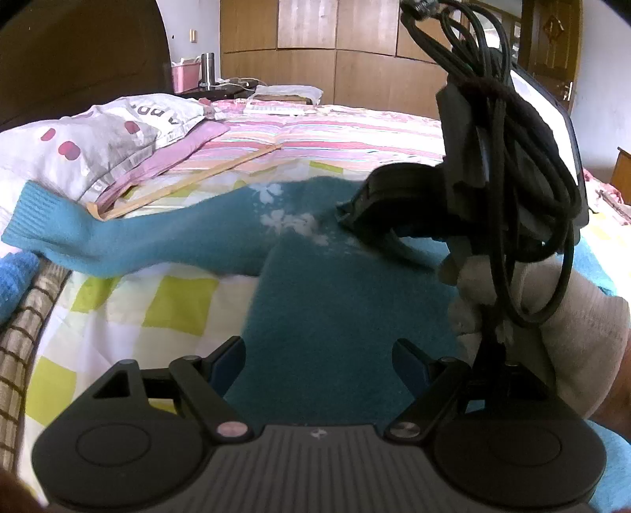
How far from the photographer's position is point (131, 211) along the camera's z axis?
0.328 m

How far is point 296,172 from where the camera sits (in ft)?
1.387

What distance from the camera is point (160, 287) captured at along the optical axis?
22.5 centimetres

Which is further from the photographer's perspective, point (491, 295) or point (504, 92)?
point (491, 295)

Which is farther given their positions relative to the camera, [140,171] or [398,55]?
[398,55]

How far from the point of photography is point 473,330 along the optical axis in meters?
0.123

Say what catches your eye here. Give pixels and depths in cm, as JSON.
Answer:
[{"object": "sweater", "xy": [347, 307], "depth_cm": 20.2}]

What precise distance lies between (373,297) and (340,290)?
25mm

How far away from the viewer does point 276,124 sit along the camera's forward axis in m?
0.737

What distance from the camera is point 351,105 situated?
1.859 meters

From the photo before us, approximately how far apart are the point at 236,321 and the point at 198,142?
0.536 metres

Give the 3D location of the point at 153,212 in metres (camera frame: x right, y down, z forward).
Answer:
(-0.214, -0.079, 0.332)

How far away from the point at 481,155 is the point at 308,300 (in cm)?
14.5

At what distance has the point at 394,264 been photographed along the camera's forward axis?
0.248m

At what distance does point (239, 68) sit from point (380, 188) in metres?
2.205

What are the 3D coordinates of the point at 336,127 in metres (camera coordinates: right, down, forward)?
(0.047, -0.394, 0.722)

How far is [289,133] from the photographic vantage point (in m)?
0.669

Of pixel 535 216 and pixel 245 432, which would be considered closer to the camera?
pixel 245 432
